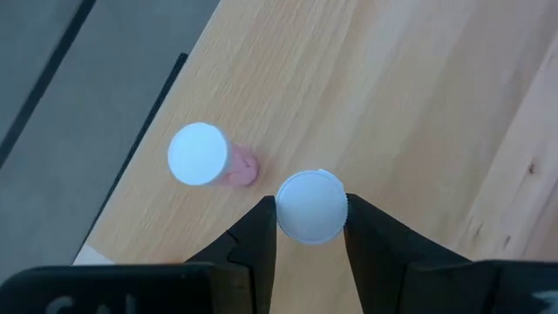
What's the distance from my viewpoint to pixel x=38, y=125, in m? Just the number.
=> 1.279
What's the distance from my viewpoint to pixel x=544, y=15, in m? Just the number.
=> 0.156
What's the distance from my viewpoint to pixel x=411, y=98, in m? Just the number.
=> 0.162
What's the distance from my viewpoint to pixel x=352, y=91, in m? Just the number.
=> 0.168
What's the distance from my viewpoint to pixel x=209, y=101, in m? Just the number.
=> 0.181
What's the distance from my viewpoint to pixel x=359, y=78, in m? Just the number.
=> 0.168
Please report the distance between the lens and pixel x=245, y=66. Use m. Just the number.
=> 0.180
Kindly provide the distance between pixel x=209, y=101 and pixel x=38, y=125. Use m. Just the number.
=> 1.535
